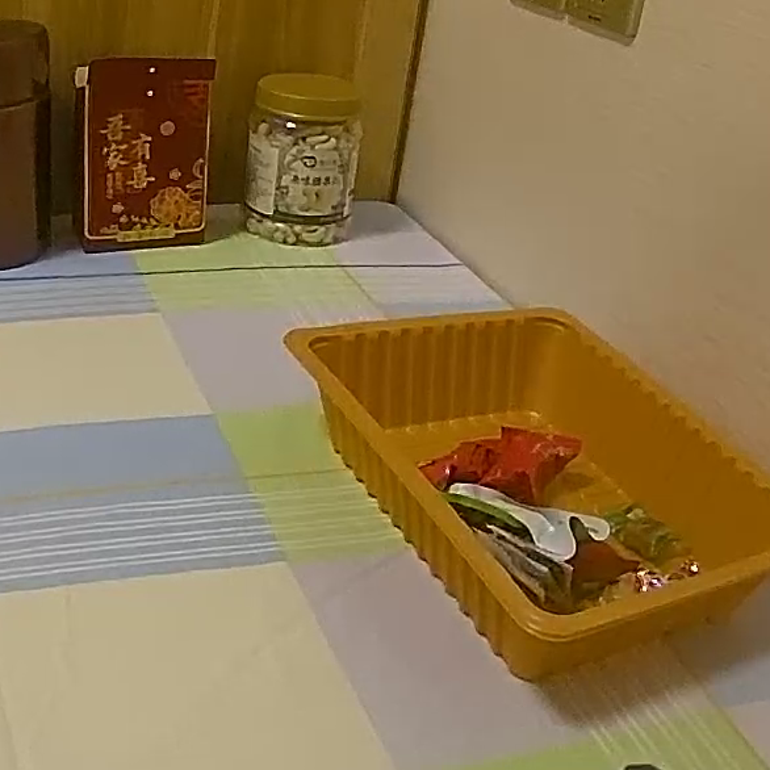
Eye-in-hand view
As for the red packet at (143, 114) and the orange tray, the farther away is the red packet.
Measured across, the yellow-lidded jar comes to 9.4 centimeters.
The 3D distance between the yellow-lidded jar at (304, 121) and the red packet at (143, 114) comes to 14.0 centimeters.
